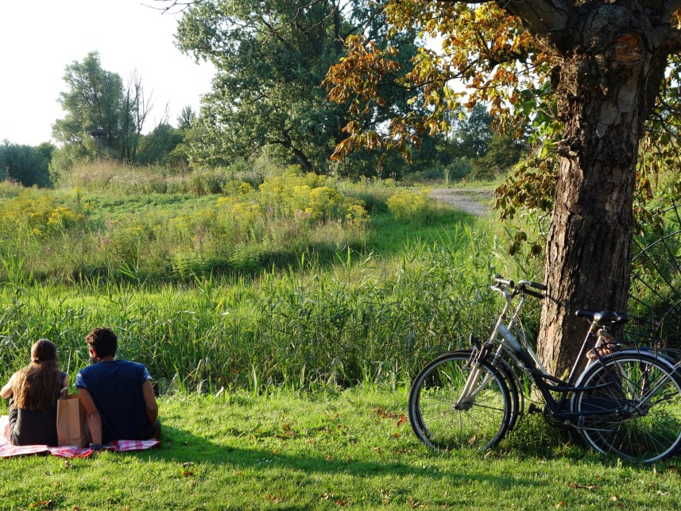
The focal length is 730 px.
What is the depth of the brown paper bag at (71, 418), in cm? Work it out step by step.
Endpoints: (69, 394), (73, 446)
Physical span ≈ 38.8 cm
Span in pixels = √((73 - 69)² + (446 - 394)²) = 52 px
Distance from the camera = focal length × physical span / span in pixels = 730 × 38.8 / 52 = 544.7 cm
